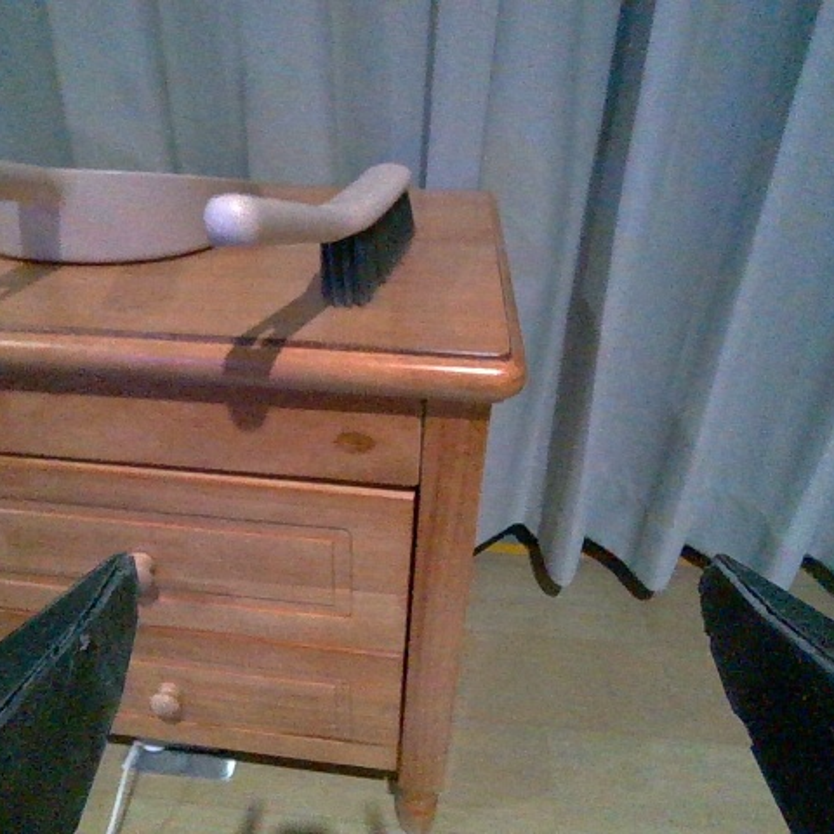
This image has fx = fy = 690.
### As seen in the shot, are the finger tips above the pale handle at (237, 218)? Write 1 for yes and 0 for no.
0.

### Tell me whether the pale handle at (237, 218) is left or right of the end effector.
Left, I think.

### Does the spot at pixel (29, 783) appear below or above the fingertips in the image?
The spot at pixel (29, 783) appears below the fingertips in the image.

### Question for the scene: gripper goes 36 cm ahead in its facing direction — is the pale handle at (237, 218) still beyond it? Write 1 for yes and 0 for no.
0

